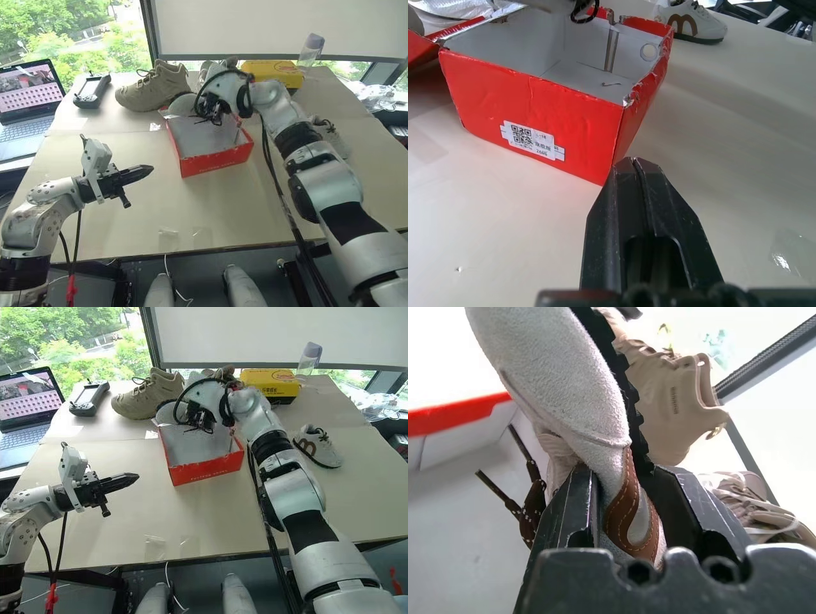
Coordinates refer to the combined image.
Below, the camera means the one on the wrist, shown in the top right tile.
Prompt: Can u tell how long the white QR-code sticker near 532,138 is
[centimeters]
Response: 6.1 cm

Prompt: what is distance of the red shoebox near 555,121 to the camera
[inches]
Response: 7.5 in

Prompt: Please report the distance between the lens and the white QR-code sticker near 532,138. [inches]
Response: 8.3 in

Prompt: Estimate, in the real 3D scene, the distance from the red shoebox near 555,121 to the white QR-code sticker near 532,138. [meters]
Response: 0.034 m

